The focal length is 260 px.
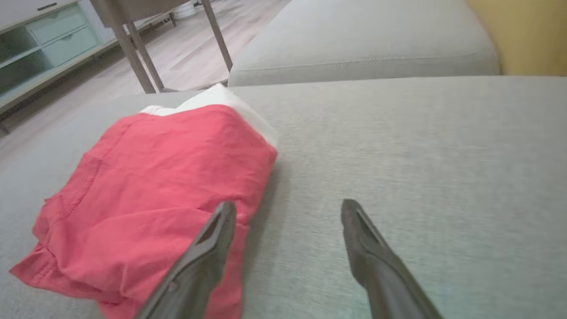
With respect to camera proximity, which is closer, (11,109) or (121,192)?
(121,192)

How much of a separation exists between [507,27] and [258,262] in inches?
24.24

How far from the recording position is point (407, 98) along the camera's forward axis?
0.965ft

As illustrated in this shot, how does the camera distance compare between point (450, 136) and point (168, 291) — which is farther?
point (450, 136)

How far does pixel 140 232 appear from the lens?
14.2 centimetres

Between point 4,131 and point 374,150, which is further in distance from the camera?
point 4,131

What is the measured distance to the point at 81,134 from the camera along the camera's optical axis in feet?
1.363

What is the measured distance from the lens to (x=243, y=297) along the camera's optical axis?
0.519 feet

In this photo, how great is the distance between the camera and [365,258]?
7.7cm

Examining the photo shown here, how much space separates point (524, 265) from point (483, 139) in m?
0.115

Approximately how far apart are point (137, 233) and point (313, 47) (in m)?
0.527

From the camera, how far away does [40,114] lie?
68.69 inches

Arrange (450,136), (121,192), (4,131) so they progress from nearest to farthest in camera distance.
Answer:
(121,192), (450,136), (4,131)

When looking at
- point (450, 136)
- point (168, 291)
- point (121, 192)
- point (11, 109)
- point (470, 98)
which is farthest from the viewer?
point (11, 109)

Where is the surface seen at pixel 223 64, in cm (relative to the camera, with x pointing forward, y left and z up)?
(171.4, 37.4, 59.2)

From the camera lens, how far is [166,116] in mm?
218

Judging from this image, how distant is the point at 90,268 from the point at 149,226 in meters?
0.036

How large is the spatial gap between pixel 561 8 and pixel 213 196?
0.529m

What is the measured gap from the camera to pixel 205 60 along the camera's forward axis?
185.7cm

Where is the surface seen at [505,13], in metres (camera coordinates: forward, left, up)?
(0.498, -0.416, 0.274)

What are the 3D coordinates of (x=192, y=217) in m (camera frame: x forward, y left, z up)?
(0.146, 0.051, -0.033)

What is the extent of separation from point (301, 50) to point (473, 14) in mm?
385

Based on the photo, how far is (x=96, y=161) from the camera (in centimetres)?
19.4
